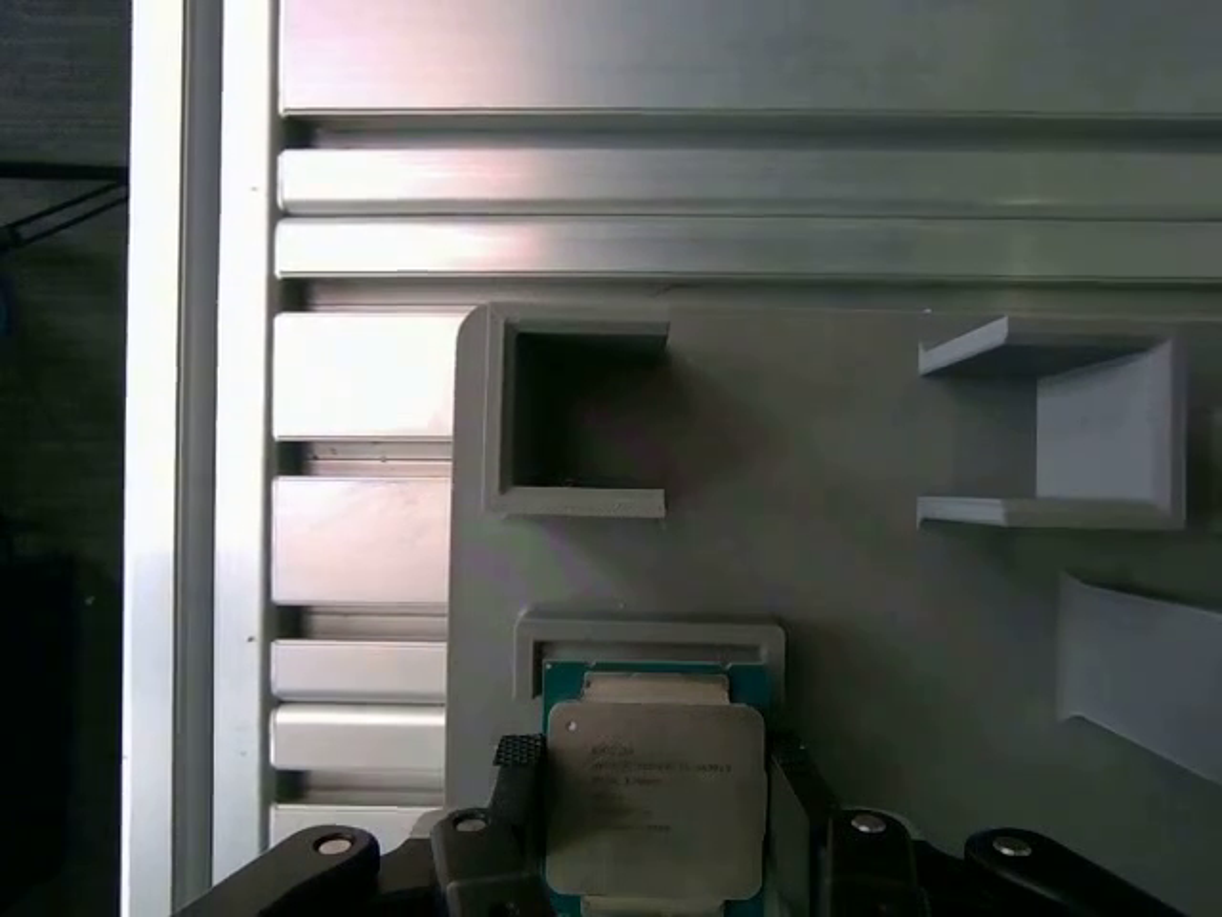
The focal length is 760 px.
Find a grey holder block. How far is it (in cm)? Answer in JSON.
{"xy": [1104, 381], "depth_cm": 15.0}
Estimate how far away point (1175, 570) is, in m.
0.173
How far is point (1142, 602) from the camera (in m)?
0.150
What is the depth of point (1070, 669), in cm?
17.1
